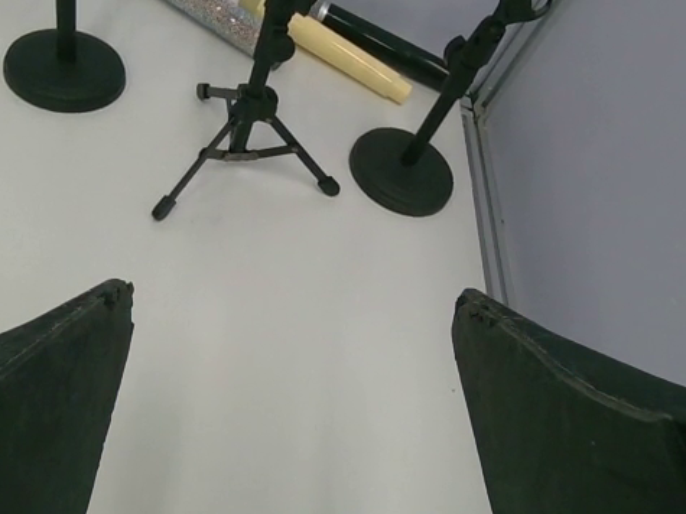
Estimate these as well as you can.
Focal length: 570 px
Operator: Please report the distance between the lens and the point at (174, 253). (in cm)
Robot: 45.0 cm or so.
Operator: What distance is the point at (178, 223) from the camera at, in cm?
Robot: Its depth is about 46.8 cm.
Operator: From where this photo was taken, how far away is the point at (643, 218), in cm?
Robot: Its depth is about 47.8 cm.
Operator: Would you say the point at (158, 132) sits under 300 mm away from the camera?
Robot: No
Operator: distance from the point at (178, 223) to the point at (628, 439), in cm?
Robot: It's about 43.4 cm.
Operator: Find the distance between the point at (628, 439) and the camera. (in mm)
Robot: Around 73 mm.
